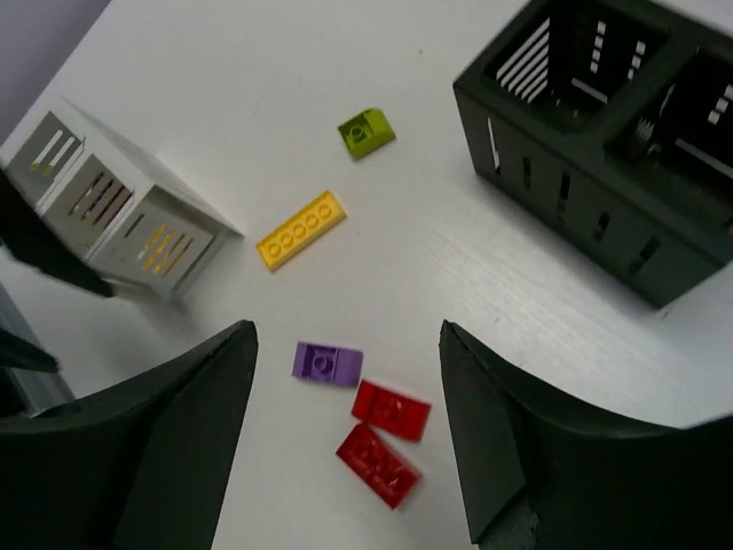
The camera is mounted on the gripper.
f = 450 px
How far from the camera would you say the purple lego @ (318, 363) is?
Approx. 401 mm.
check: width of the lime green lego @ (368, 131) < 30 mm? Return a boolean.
False
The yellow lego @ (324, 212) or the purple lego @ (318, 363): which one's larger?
The yellow lego.
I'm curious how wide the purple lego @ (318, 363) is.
Approx. 31 mm.
